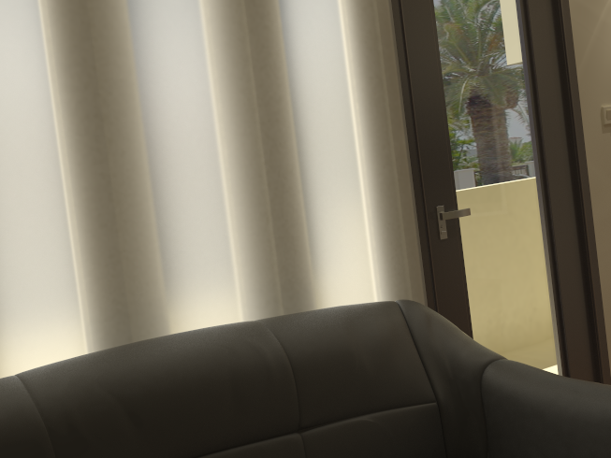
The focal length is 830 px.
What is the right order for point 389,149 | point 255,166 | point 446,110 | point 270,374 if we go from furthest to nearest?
point 446,110, point 389,149, point 255,166, point 270,374

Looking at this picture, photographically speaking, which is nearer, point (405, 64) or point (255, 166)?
point (255, 166)

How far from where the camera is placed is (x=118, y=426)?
81.7 inches

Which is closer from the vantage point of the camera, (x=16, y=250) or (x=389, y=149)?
(x=16, y=250)

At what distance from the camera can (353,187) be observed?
299 centimetres

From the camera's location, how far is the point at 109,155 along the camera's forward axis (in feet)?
8.18

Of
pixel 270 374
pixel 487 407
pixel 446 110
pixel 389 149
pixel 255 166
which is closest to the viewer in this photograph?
pixel 270 374

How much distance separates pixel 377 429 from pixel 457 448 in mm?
326

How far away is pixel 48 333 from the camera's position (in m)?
2.39

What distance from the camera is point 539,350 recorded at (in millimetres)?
3615

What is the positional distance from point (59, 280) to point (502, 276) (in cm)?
189

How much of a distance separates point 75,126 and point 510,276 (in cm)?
195

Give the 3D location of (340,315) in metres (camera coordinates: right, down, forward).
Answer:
(0.11, 0.27, 2.61)

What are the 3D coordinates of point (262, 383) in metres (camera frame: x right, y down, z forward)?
(-0.12, 0.43, 2.31)

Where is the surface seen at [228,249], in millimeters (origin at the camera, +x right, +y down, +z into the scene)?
(-252, 66, 2715)

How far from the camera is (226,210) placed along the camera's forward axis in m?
2.71

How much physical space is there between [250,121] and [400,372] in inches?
37.3

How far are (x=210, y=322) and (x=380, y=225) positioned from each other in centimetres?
76

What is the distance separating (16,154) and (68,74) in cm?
29

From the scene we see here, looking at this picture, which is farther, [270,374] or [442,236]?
[442,236]

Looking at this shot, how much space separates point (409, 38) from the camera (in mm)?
3200

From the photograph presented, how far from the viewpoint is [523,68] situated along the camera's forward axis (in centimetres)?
359

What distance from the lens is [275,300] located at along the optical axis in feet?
9.22
